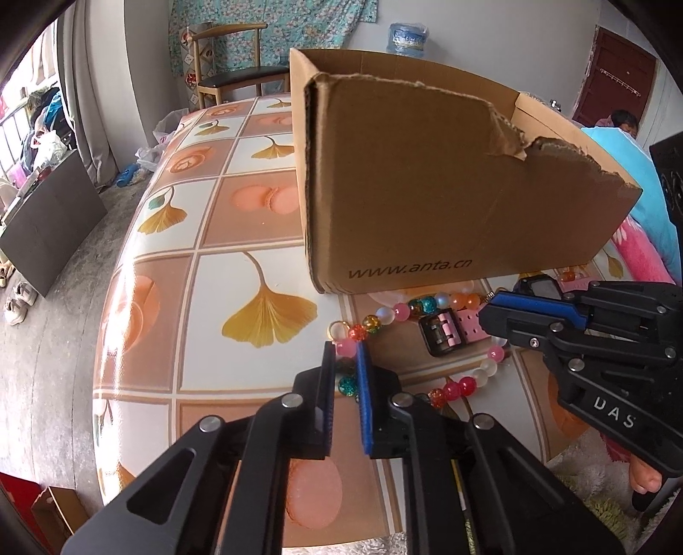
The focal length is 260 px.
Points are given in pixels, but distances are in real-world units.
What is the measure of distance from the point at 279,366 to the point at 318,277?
0.056 meters

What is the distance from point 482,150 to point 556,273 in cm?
18.7

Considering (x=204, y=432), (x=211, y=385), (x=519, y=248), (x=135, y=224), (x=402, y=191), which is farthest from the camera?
(x=135, y=224)

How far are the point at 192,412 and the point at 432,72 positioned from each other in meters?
0.380

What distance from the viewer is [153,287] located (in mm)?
156

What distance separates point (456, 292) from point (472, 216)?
6.4 centimetres

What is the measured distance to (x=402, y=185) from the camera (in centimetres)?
10.4

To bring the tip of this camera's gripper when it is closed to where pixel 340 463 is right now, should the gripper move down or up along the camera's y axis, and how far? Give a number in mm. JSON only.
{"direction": "down", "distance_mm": 55}

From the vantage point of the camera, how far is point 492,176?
104 mm

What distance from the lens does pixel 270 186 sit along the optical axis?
8.74 inches

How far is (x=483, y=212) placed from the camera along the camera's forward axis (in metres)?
0.124

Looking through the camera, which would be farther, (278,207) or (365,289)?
(278,207)

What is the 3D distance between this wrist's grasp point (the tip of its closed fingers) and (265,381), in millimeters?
45

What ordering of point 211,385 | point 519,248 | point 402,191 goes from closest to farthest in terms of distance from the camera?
point 402,191 < point 211,385 < point 519,248

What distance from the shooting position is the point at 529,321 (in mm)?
112

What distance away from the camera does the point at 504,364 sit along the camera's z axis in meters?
0.150

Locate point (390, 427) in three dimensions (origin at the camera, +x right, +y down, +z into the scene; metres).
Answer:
(0.015, 0.044, 0.074)

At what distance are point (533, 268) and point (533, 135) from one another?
0.211 m

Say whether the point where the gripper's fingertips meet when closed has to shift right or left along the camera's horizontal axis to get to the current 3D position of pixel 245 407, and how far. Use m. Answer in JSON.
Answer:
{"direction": "left", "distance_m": 0.052}

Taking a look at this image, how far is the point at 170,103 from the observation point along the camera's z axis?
1.095m

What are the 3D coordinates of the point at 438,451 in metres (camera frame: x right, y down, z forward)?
(0.025, 0.042, 0.055)

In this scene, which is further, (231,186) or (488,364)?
(231,186)

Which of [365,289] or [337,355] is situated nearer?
[337,355]

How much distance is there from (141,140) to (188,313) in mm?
1561

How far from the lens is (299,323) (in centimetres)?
15.6

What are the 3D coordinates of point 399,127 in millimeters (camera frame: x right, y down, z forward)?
(21, -58, 81)

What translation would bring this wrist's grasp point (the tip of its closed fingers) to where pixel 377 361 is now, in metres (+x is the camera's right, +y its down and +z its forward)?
(0.021, 0.008, 0.018)
